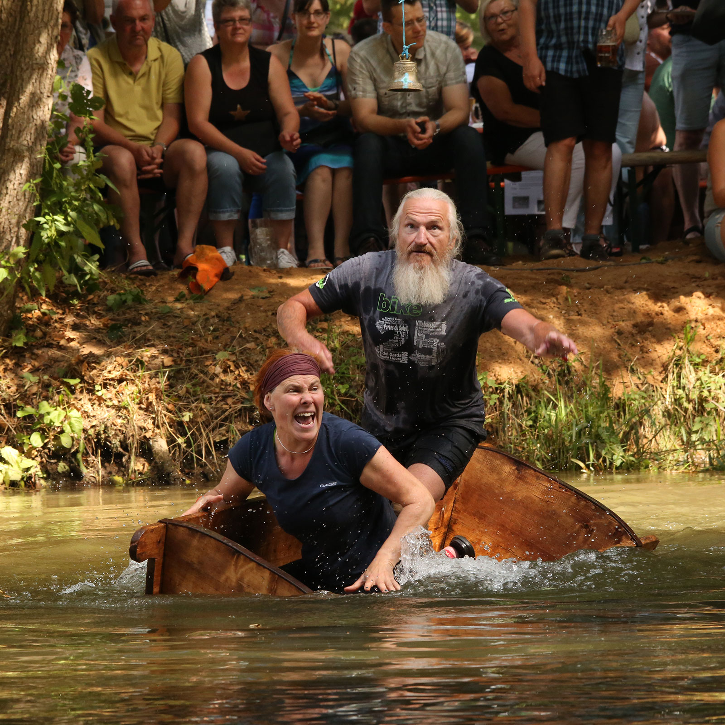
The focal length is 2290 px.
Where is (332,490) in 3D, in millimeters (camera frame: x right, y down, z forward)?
(-124, 529, 9469)

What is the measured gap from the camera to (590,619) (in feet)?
25.0

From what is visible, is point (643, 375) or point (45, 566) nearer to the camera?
point (45, 566)

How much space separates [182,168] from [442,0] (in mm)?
3884

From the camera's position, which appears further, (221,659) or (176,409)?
(176,409)

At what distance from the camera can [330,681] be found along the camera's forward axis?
5828 mm

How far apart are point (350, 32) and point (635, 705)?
18.6 m

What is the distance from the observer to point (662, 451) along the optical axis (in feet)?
55.3

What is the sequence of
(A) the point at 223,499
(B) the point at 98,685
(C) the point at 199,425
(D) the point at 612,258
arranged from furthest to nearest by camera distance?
(D) the point at 612,258 → (C) the point at 199,425 → (A) the point at 223,499 → (B) the point at 98,685

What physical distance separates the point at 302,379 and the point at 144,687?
3.61 metres

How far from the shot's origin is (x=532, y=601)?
863cm

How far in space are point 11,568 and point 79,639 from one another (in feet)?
11.8

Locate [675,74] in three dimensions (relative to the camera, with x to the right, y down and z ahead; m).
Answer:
(2.87, -2.63, 21.00)

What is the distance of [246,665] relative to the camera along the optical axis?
628cm

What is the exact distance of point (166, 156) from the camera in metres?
19.2

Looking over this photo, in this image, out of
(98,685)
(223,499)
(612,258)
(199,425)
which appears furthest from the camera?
(612,258)

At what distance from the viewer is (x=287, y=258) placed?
795 inches

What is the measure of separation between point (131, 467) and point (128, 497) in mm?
1348

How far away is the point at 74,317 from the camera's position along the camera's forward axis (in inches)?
728

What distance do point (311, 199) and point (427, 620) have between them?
12.3 m

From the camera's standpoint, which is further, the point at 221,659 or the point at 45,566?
the point at 45,566

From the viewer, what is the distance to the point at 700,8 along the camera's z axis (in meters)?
19.2

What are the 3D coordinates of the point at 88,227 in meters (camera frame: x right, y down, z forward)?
(-2.08, -1.02, 17.34)
